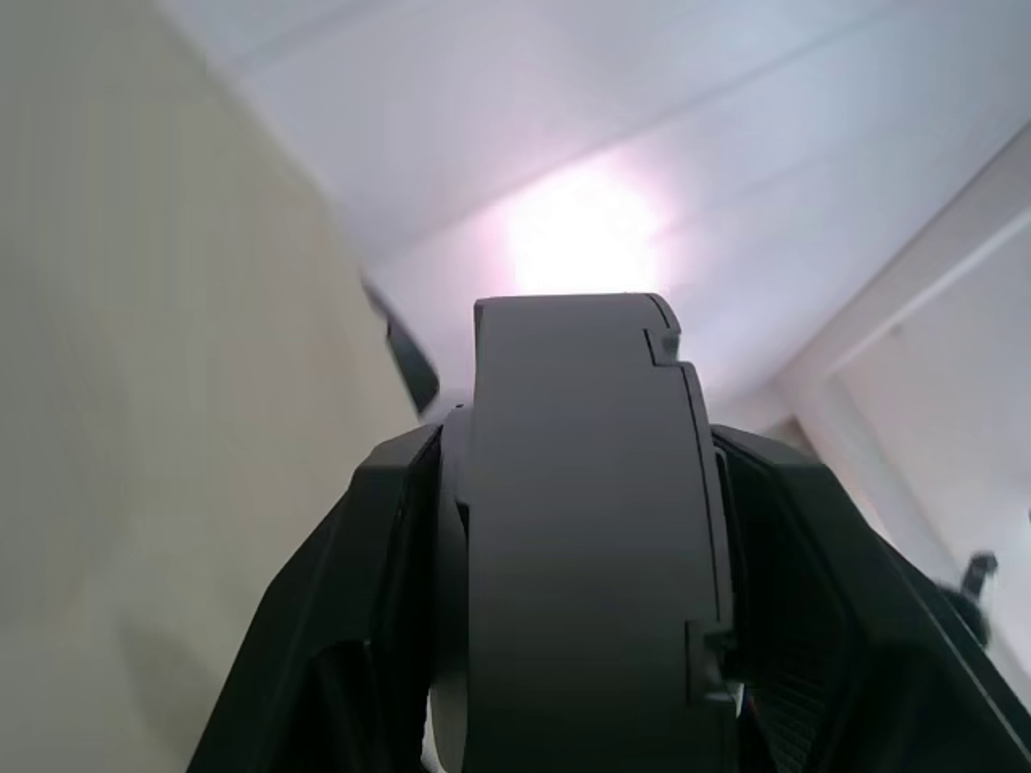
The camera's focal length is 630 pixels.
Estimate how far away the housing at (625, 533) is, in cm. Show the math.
Physical span ≈ 2.9 cm
Opposite edges: (466, 533), (725, 533)
Span in the image = 725 - 466 = 259 px
Depth = focal length · physical span / span in the image = 630 · 2.9 / 259 = 7.1 cm
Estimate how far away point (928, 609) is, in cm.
6.0
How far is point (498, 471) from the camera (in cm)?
7.5
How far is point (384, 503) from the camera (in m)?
0.07
